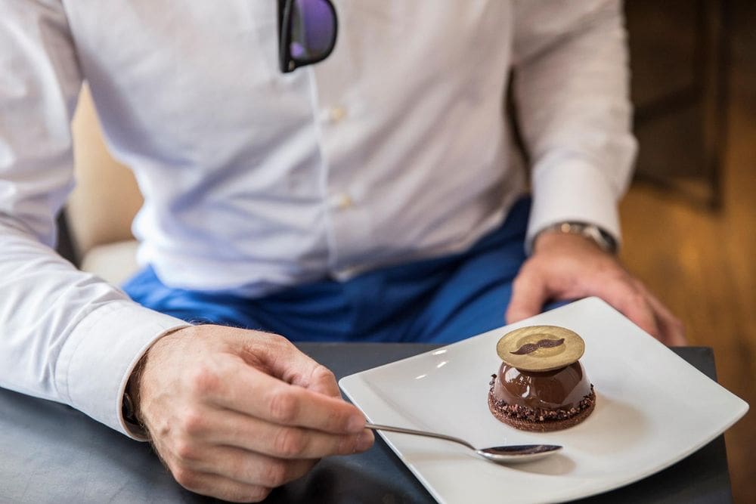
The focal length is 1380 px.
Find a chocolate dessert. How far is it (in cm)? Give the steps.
Position in the image: (540, 380)
Edges: (538, 326), (543, 431)
Size in pixels = √((543 − 538)² + (431 − 326)²) = 105 px
Actual size ≈ 6.1 cm
Depth = focal length × actual size / size in pixels = 1380 × 6.1 / 105 = 80.2 cm
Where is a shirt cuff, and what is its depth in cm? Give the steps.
Position in the image: (108, 357)
Edges: (81, 410), (138, 304)
Size in pixels = √((138 − 81)² + (410 − 304)²) = 120 px
Actual size ≈ 7.3 cm
Depth = focal length × actual size / size in pixels = 1380 × 7.3 / 120 = 84.0 cm
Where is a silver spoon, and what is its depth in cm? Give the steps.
Position in the image: (484, 452)
Edges: (365, 426), (560, 449)
Size in pixels = √((560 − 365)² + (449 − 426)²) = 196 px
Actual size ≈ 10.9 cm
Depth = focal length × actual size / size in pixels = 1380 × 10.9 / 196 = 76.7 cm
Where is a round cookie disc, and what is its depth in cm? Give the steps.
Position in the image: (540, 347)
Edges: (496, 349), (584, 346)
Size in pixels = √((584 − 496)² + (349 − 346)²) = 88 px
Actual size ≈ 5.1 cm
Depth = focal length × actual size / size in pixels = 1380 × 5.1 / 88 = 80.0 cm
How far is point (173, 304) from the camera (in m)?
1.090
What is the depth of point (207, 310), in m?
1.073
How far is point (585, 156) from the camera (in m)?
1.151
